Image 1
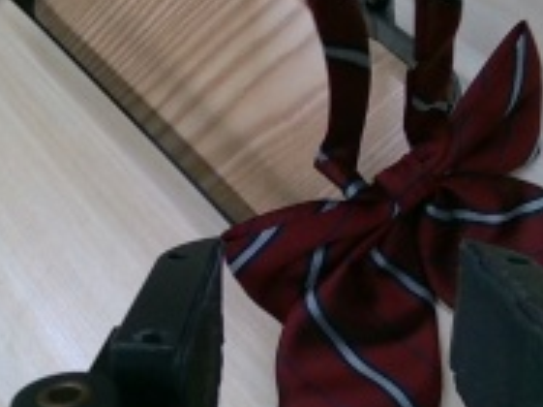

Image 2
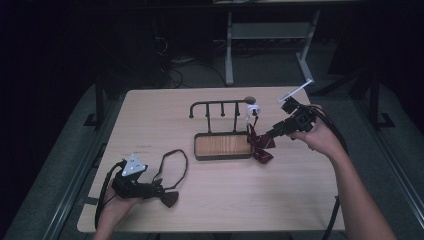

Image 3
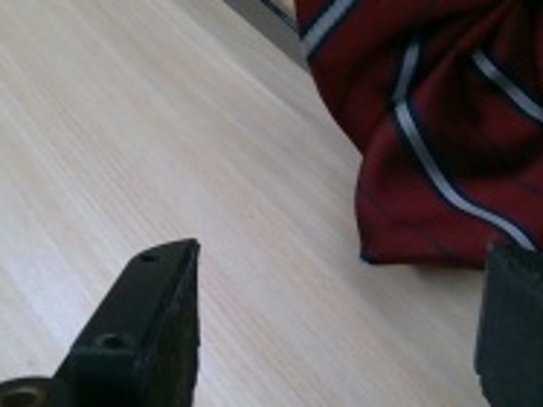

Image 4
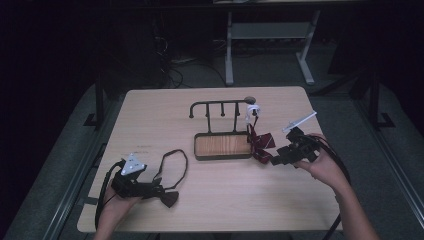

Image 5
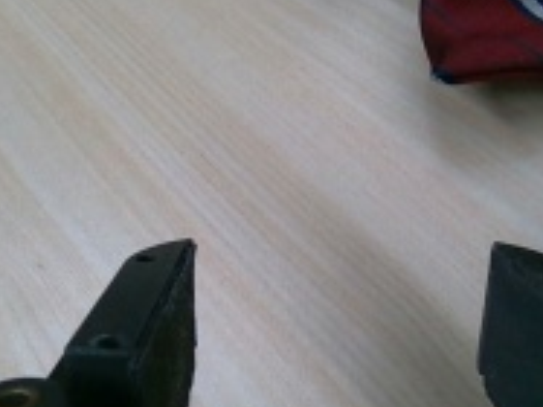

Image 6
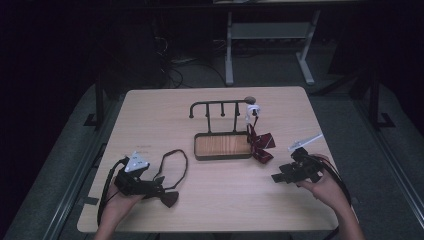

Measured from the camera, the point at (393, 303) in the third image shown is 18.7 centimetres away.
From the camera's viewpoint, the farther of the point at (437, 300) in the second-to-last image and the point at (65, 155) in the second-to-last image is the point at (65, 155) in the second-to-last image.
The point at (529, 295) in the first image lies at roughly 8.0 centimetres from the camera.
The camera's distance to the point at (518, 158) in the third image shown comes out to 18.3 centimetres.
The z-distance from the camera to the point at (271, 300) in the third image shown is 19.6 centimetres.
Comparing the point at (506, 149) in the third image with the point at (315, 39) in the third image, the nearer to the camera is the point at (315, 39) in the third image.
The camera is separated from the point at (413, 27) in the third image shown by 16.3 centimetres.
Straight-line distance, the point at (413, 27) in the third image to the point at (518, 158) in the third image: 5.1 centimetres.
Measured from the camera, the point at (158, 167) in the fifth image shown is 18.0 centimetres away.
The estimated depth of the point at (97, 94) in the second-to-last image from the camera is 19.5 centimetres.
